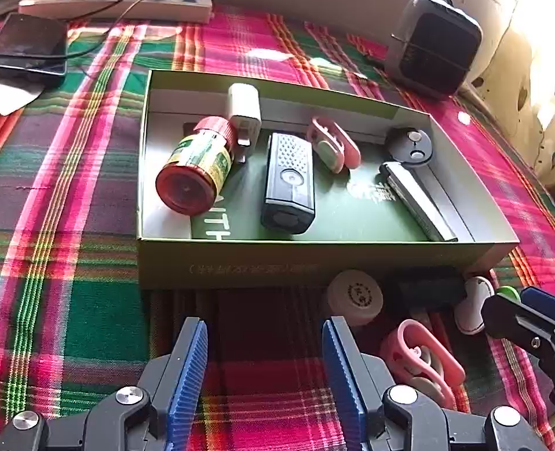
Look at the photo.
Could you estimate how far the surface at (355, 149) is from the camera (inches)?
9.7

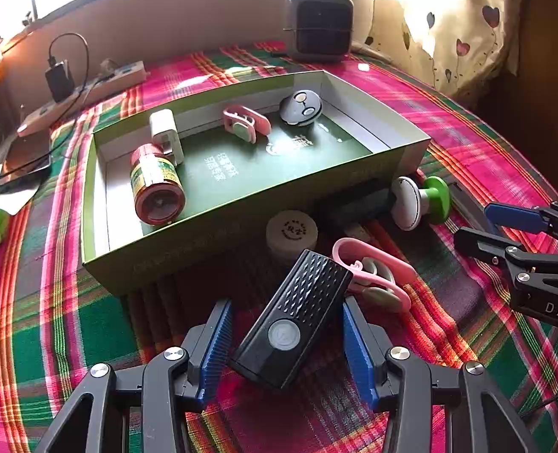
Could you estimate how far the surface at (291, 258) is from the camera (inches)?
5.1

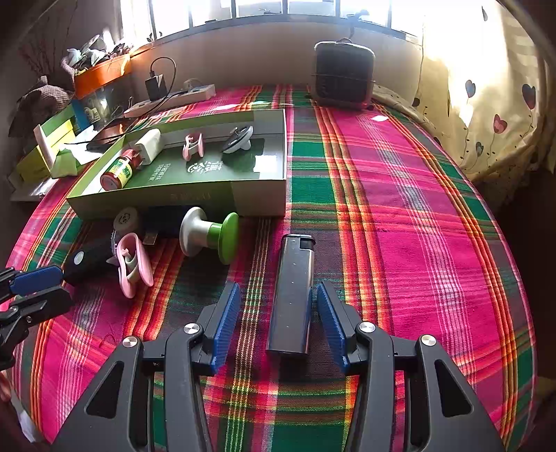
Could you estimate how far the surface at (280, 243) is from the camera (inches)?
5.9

